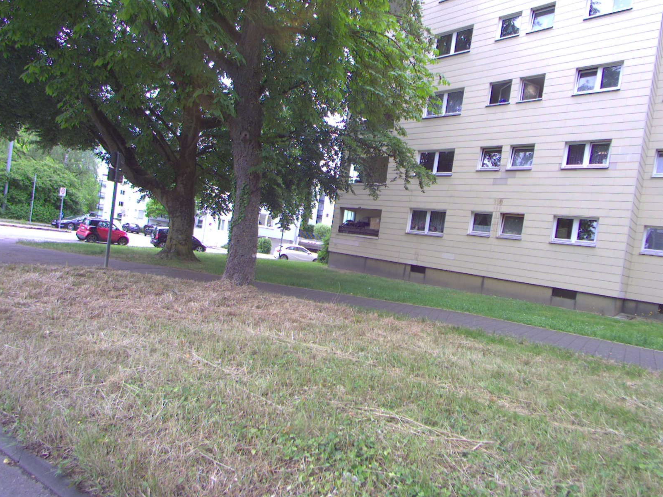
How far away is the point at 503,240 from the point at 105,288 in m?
14.2

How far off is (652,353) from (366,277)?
11710 millimetres

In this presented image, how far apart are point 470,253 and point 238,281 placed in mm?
12001

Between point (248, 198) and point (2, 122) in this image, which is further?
point (2, 122)

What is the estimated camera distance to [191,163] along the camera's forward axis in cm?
1590

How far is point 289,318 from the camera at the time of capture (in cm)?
605

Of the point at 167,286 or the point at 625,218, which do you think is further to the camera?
the point at 625,218

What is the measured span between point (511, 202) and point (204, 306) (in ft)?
44.7

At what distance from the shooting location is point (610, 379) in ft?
16.7

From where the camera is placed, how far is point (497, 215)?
16.5 m

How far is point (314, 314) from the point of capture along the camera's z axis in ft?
21.6

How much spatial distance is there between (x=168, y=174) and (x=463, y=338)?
15017 millimetres

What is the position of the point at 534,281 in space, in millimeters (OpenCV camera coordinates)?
(7690, 1184, 15357)

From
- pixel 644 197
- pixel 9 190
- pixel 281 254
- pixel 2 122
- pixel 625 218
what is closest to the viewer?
pixel 625 218

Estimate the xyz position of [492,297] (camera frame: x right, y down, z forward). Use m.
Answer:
(6.00, 1.76, 15.12)

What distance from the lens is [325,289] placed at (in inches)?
474

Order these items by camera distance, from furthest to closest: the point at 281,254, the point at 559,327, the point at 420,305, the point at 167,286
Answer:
the point at 281,254 > the point at 420,305 > the point at 559,327 > the point at 167,286

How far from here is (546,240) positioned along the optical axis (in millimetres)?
15204

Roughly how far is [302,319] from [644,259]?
557 inches

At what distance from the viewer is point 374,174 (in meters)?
14.1

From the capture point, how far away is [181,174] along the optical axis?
51.3ft

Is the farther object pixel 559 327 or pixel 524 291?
pixel 524 291

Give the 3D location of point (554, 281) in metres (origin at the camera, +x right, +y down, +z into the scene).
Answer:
(8.16, 1.18, 14.86)
